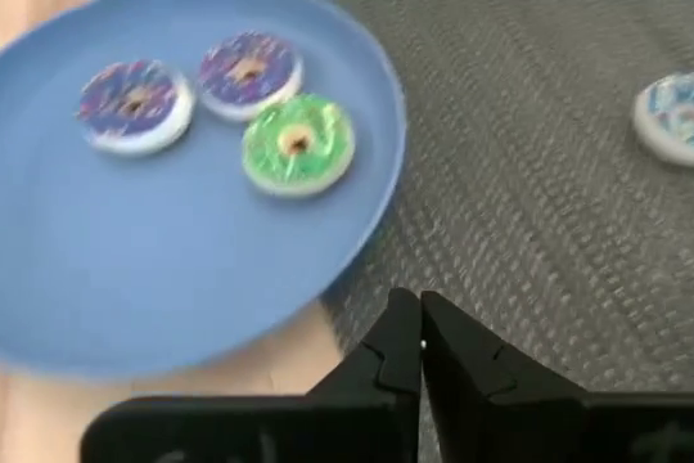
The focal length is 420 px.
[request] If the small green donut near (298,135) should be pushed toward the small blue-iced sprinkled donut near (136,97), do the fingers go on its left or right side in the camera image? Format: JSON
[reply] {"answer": "right"}
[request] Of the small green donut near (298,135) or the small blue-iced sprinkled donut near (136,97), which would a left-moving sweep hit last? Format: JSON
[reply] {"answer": "the small blue-iced sprinkled donut"}
